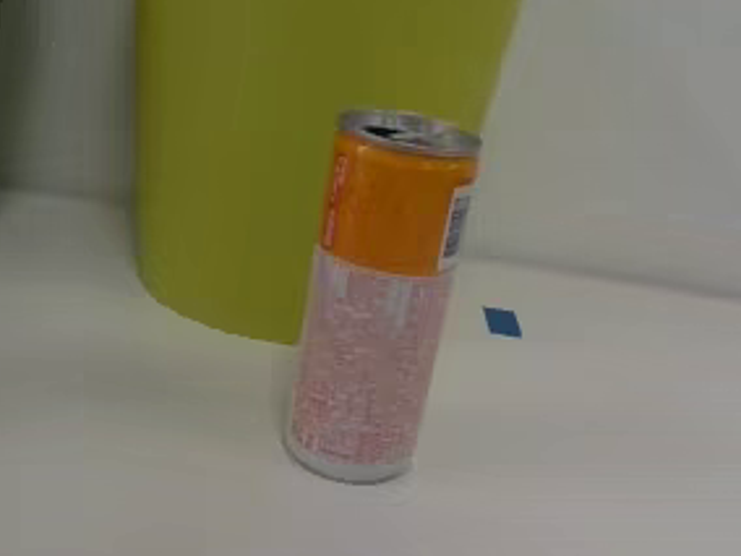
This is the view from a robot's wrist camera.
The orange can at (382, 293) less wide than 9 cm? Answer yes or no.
Yes.
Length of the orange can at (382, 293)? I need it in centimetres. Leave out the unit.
14
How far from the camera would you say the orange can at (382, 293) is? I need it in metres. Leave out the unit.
0.36
